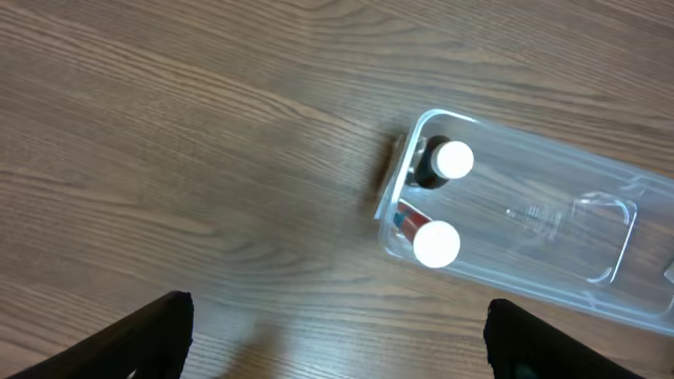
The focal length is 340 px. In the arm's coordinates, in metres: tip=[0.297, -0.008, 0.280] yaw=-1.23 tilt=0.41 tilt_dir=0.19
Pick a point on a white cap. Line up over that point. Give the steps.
White cap: pixel (436, 245)
Going straight down, the gripper lands at: (321, 206)
Error right in the picture ≈ 0.082 m
Error up in the picture ≈ -0.014 m
Picture right, in the arm's axes = (cos(yaw), sin(yaw)) = (cos(-1.23), sin(-1.23)) = (0.334, -0.942)
Picture up, in the arm's axes = (-sin(yaw), cos(yaw)) = (0.942, 0.334)
Move = error right * picture right + error up * picture up = 0.082 * (0.334, -0.942) + (-0.014) * (0.942, 0.334) = (0.014, -0.082) m
New position = tip + move = (0.297, -0.008) + (0.014, -0.082) = (0.311, -0.090) m
Distance to move = sqrt(0.014^2 + (-0.082)^2) = 0.083 m
Already lined up (within 0.02 m)? 0.083 >= 0.02, so no
